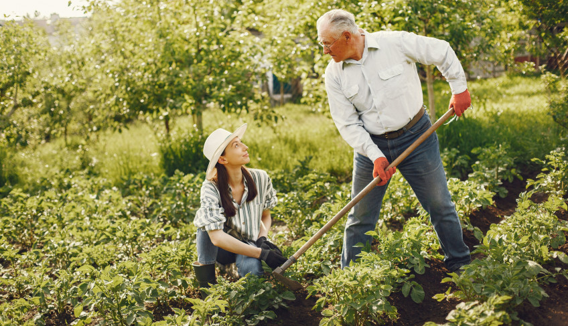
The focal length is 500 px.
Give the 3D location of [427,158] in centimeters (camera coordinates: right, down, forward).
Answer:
(88, -2, 303)

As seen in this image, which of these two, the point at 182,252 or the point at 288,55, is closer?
the point at 182,252

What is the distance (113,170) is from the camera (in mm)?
7152

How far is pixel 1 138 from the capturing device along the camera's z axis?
8.05 metres

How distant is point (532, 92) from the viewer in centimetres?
906

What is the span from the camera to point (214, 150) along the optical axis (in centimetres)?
332

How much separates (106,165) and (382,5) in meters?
4.52

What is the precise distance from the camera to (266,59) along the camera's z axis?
23.6 feet

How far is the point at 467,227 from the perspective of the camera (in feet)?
12.1

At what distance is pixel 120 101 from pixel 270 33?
2425 mm

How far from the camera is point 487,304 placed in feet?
7.45

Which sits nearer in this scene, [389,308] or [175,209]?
[389,308]

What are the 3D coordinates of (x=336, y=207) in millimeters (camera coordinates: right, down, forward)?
(409, 349, 3850)

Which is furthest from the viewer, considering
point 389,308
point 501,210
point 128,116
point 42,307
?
point 128,116

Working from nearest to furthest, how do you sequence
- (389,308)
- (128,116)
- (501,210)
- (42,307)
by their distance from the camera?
1. (389,308)
2. (42,307)
3. (501,210)
4. (128,116)

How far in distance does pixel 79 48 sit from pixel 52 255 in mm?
5263

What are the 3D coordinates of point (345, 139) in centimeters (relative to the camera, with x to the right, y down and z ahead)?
(39, -15, 315)

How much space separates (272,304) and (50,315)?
1692 mm

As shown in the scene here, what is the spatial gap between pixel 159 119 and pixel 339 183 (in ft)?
12.8

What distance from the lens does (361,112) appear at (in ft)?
10.4

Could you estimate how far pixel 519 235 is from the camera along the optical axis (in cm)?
315

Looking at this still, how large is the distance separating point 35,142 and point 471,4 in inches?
291
